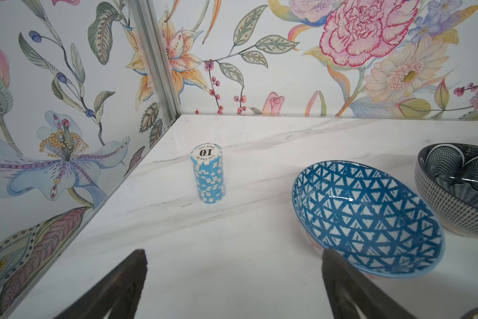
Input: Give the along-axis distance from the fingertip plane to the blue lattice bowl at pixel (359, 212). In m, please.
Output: roughly 0.096 meters
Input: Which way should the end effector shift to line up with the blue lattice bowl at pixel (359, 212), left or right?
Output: right
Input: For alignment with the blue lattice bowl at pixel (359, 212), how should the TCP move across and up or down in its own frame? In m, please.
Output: 0.146 meters to the right, 0.059 meters down
